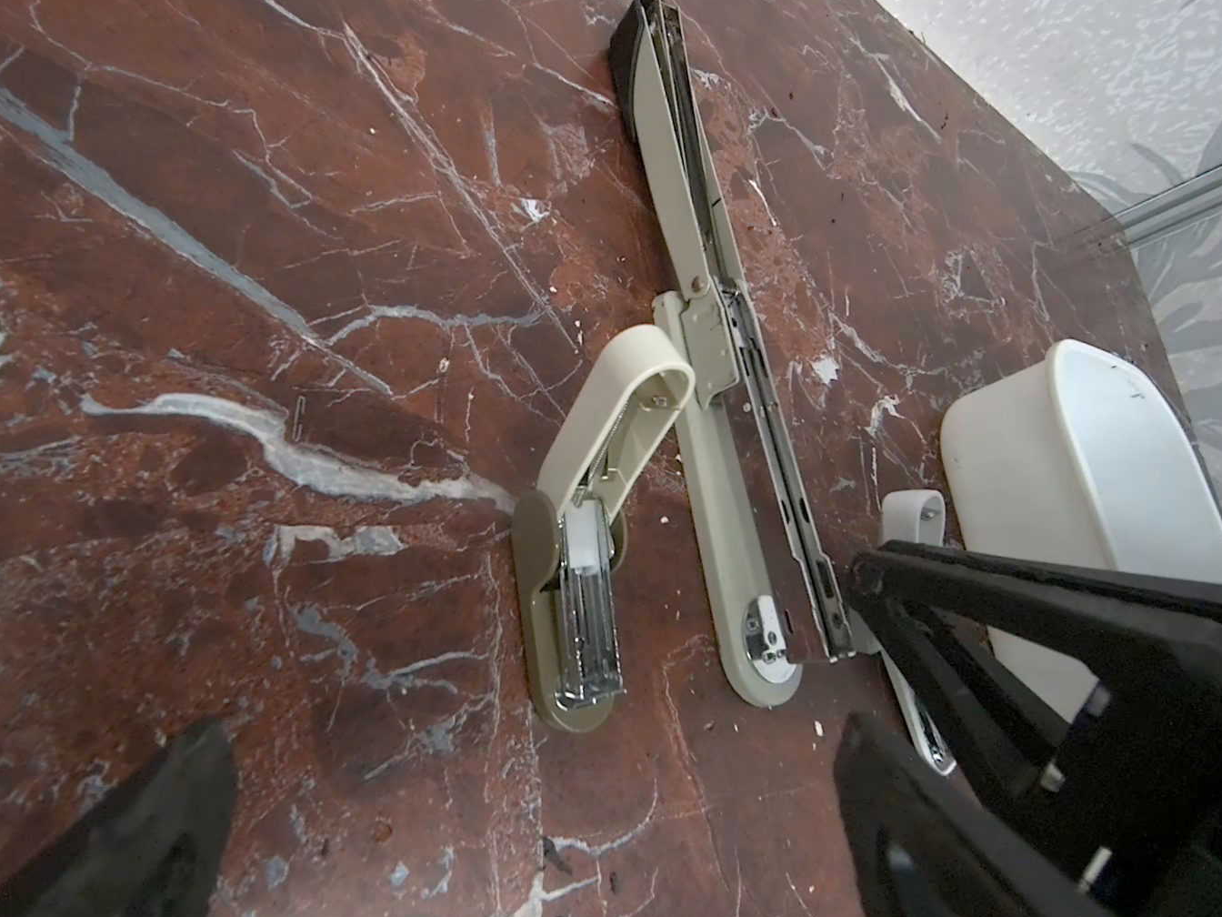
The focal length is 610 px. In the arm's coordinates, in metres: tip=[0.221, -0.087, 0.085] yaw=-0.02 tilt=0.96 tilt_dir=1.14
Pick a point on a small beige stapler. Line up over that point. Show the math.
Small beige stapler: at (584, 540)
Spot straight below the gripper: (369, 722)
Error right in the image ≈ 0.054 m
Error up in the image ≈ 0.044 m
Image right, in the arm's axes = (cos(yaw), sin(yaw)) = (cos(-0.02), sin(-0.02)) = (1.000, -0.020)
Image up, in the arm's axes = (-sin(yaw), cos(yaw)) = (0.020, 1.000)
Move = error right · image right + error up · image up = 0.054 · (1.000, -0.020) + 0.044 · (0.020, 1.000) = (0.055, 0.043) m
Goal = tip + move = (0.221, -0.087) + (0.055, 0.043) = (0.276, -0.044) m
Distance to move = √(0.055² + 0.043²) = 0.070 m
Lined up to begin with (within 0.02 m)? 0.070 ≥ 0.02, so no
